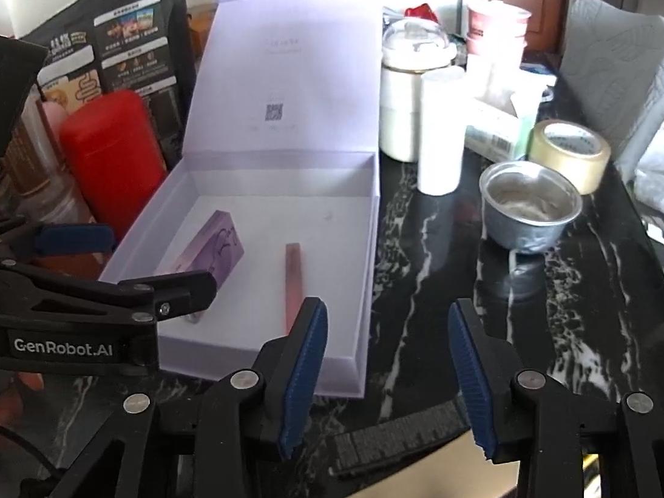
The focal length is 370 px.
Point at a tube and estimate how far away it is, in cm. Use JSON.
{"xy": [293, 275], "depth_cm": 30.3}
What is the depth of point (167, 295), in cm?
12.5
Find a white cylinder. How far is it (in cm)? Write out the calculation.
Position in the image: (442, 129)
Edges: (419, 129), (465, 132)
Apparent size = sqrt((465 - 419)^2 + (132 - 129)^2) = 46 px
Physical size ≈ 4.7 cm
Distance = focal length * physical size / apparent size = 370 * 4.7 / 46 = 37.8 cm
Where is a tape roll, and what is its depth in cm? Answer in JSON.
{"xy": [572, 153], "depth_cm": 38.4}
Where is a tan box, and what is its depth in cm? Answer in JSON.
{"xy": [433, 493], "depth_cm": 15.4}
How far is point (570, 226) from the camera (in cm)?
36.6
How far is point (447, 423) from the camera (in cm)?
20.2
